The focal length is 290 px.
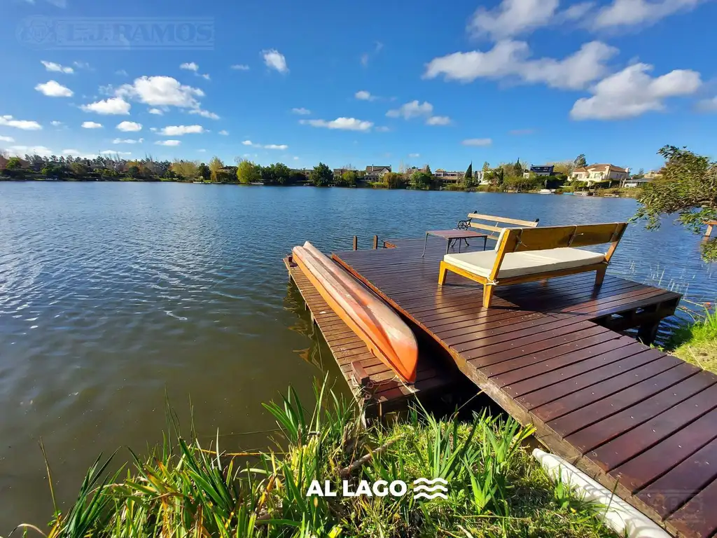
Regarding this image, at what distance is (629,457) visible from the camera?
2.11 meters

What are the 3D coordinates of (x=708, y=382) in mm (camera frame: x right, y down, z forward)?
(3505, 1133, 2949)

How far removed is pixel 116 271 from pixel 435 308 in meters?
9.71

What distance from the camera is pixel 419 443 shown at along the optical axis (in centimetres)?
246

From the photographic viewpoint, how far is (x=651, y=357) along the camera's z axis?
10.9ft

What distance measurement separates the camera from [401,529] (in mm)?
1722

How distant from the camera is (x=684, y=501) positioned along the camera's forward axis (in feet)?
5.91

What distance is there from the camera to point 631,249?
1339cm

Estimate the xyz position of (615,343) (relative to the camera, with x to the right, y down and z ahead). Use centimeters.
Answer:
(317, 92, 364)

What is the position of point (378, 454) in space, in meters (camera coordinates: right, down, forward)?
(0.14, 1.33, 2.12)

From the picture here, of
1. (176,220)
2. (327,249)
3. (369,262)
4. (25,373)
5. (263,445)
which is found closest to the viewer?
(263,445)

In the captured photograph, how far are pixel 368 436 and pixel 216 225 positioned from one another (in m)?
17.4

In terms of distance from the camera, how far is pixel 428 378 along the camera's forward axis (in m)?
3.61

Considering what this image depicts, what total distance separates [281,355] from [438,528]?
4100mm

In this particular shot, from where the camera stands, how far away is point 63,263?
9.47m

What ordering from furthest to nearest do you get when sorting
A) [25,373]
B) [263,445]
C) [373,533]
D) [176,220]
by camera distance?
[176,220] → [25,373] → [263,445] → [373,533]

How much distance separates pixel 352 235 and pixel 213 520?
14309 mm

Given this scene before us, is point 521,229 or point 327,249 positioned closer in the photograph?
point 521,229

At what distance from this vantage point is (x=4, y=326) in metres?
5.75

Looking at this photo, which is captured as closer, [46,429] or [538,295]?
[46,429]

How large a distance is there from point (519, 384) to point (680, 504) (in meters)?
1.20

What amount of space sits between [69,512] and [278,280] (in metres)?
7.39
